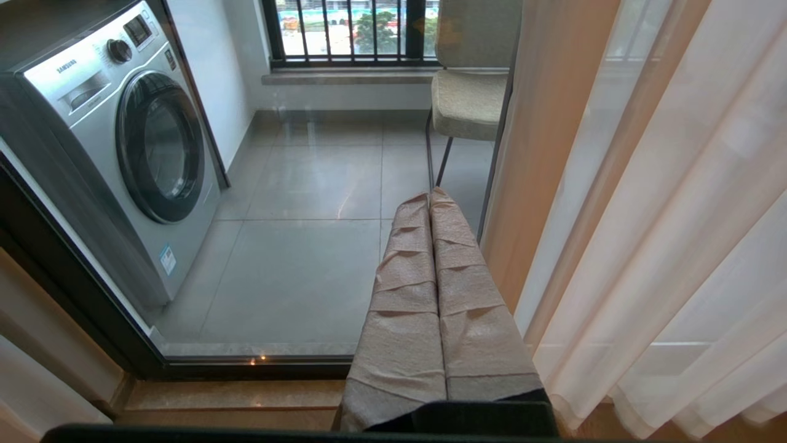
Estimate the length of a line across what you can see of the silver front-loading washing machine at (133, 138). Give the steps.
Actual span ≈ 77.9 cm
Edges: (82, 32), (192, 261)
Span in the image = √((192 − 82)² + (261 − 32)²) = 254 px
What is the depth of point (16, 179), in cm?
69.2
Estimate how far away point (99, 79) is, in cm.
98.0
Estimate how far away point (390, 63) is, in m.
2.013
